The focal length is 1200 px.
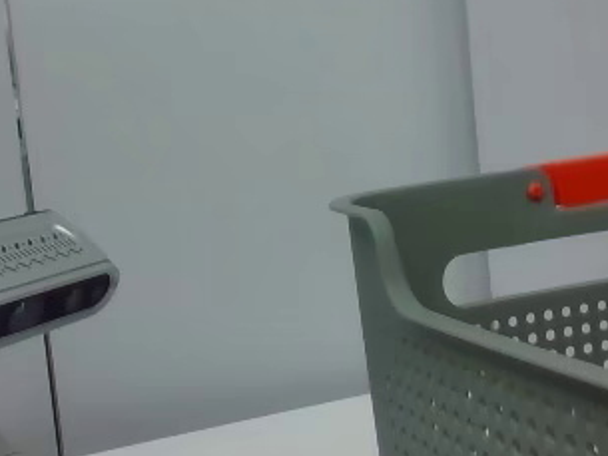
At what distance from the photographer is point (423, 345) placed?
0.49 metres

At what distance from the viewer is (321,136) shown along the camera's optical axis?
0.94 m

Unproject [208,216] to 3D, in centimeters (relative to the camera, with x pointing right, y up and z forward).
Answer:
(-7.3, 0.9, 92.0)

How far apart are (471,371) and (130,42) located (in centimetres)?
49.8

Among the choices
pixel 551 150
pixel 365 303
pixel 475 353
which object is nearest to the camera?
pixel 475 353

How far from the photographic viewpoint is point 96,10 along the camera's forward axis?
862 millimetres

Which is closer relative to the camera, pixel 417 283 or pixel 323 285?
pixel 417 283

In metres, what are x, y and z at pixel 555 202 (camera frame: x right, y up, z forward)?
(0.126, 0.014, 0.630)

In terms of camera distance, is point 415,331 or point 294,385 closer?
point 415,331

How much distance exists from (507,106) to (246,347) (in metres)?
0.27

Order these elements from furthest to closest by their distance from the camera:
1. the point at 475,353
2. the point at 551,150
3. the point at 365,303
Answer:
the point at 551,150 > the point at 365,303 > the point at 475,353

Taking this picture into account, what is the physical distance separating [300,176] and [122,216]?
0.469 feet

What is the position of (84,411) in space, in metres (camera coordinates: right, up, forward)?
(-0.166, -0.139, 0.914)

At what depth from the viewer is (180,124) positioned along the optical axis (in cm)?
90.0

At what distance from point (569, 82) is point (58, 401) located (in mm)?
436

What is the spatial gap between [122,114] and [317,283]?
8.18 inches

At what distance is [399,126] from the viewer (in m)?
0.96

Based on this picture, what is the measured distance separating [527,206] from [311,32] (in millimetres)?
344

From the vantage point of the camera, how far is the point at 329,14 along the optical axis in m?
0.92

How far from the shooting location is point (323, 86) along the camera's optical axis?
3.061 feet

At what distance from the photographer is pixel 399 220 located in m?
0.59

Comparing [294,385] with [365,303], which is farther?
[294,385]

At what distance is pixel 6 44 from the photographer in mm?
845
